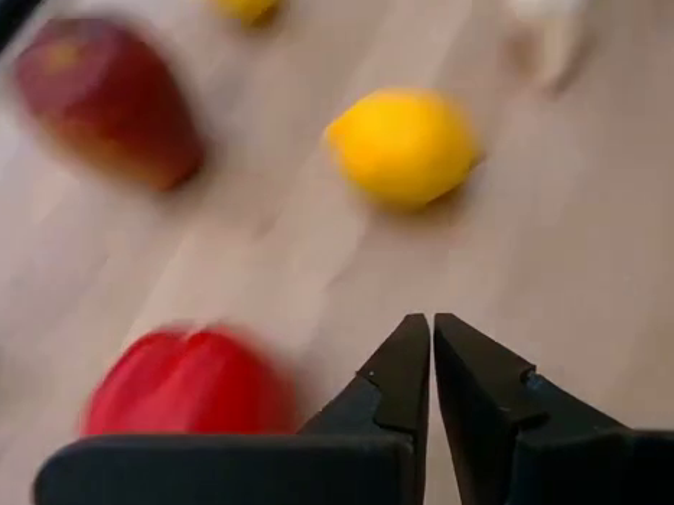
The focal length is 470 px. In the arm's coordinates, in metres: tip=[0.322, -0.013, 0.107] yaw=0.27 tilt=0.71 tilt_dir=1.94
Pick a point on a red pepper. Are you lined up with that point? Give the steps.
Red pepper: pixel (188, 384)
Where the gripper would land if lowered straight down: (428, 388)
Offset right in the image ≈ -0.086 m
Offset up in the image ≈ -0.003 m
Image right, in the arm's axes = (cos(yaw), sin(yaw)) = (cos(0.27), sin(0.27)) = (0.964, 0.267)
Image up, in the arm's axes = (-sin(yaw), cos(yaw)) = (-0.267, 0.964)
Move = offset right · image right + offset up · image up = -0.086 · (0.964, 0.267) + (-0.003) · (-0.267, 0.964) = (-0.082, -0.026) m
Target = tip + move = (0.322, -0.013) + (-0.082, -0.026) = (0.240, -0.039) m
Length of the move = √((-0.082)² + (-0.026)²) = 0.086 m
Lined up (within 0.02 m)? 0.086 ≥ 0.02, so no
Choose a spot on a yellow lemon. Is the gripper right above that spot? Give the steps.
Yellow lemon: pixel (400, 139)
Where the gripper would land if lowered straight down: (428, 388)
Offset right in the image ≈ -0.008 m
Offset up in the image ≈ 0.105 m
Image right, in the arm's axes = (cos(yaw), sin(yaw)) = (cos(0.27), sin(0.27)) = (0.964, 0.267)
Image up, in the arm's axes = (-sin(yaw), cos(yaw)) = (-0.267, 0.964)
Move = offset right · image right + offset up · image up = -0.008 · (0.964, 0.267) + 0.105 · (-0.267, 0.964) = (-0.036, 0.099) m
Target = tip + move = (0.322, -0.013) + (-0.036, 0.099) = (0.286, 0.086) m
Length of the move = √((-0.036)² + 0.099²) = 0.105 m
Lined up (within 0.02 m)? 0.105 ≥ 0.02, so no
